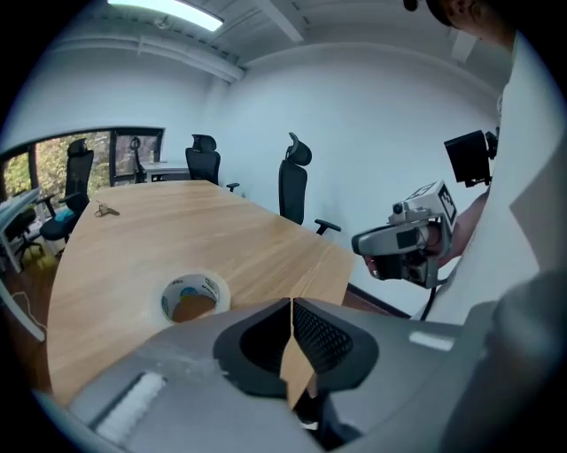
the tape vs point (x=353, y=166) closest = The tape
